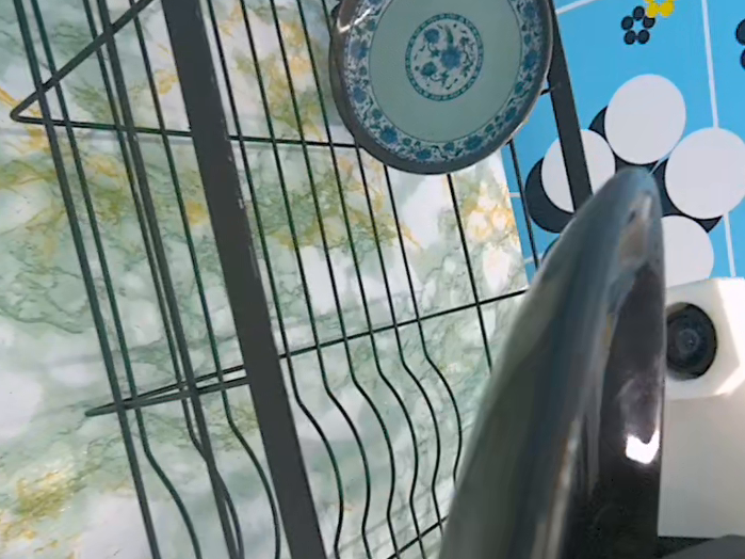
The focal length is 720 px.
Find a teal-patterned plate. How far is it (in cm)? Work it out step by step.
Location: (440, 36)
Endpoints: (333, 38), (548, 60)
Apparent size = sqrt((548 - 333)^2 + (60 - 38)^2) = 216 px
Physical size: about 15.0 cm
Distance = focal length * physical size / apparent size = 720 * 15.0 / 216 = 50.0 cm
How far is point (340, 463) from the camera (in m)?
0.47
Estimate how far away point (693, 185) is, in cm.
70.0
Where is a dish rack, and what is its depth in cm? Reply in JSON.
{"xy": [298, 303], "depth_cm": 45.7}
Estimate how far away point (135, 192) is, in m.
0.36
